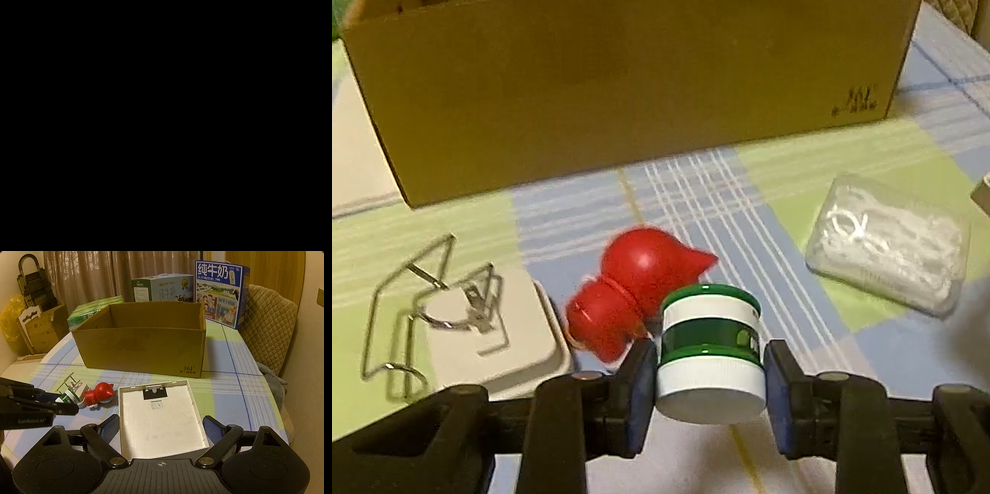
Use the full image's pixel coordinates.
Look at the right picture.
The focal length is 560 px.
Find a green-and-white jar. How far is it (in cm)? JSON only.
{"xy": [711, 350], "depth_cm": 13.9}
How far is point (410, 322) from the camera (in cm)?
25.7
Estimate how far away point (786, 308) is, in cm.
28.3
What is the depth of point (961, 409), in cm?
8.5
